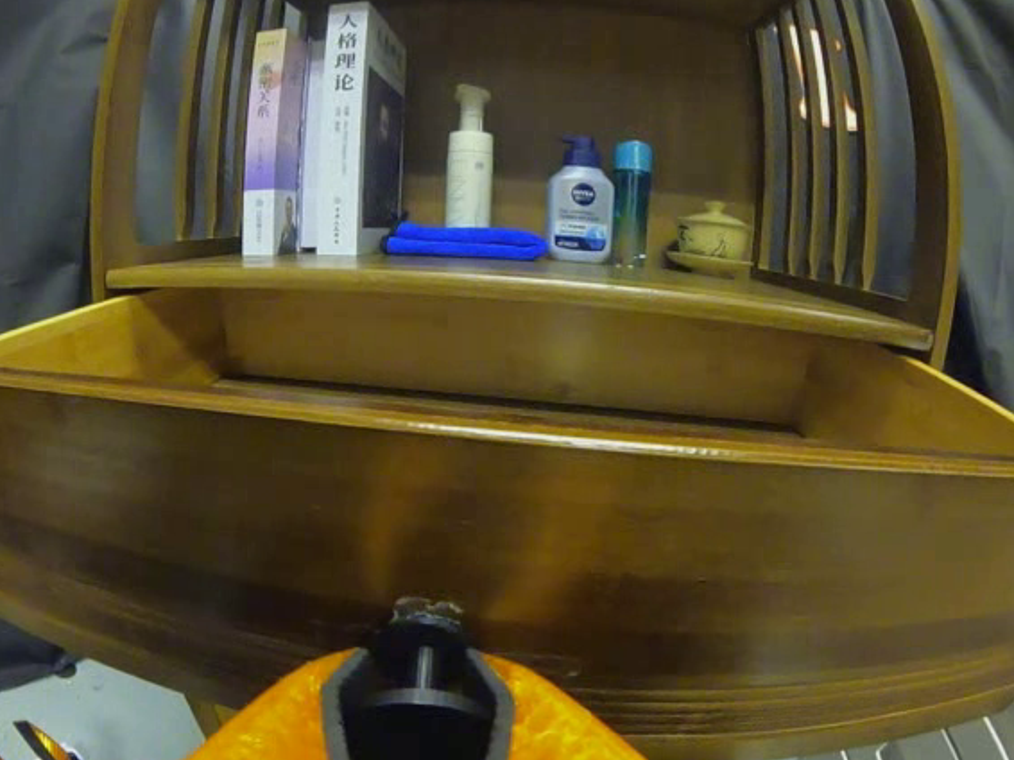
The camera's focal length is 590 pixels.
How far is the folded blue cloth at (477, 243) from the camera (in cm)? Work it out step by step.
Physical size ≈ 13.6 cm
Opposite edges: (386, 237), (547, 248)
Size in pixels = sqrt((547 - 386)^2 + (248 - 237)^2) = 161 px
Depth = focal length * physical size / size in pixels = 590 * 13.6 / 161 = 49.8 cm
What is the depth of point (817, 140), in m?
0.379
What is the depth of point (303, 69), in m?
0.418
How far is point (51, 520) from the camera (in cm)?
15.5
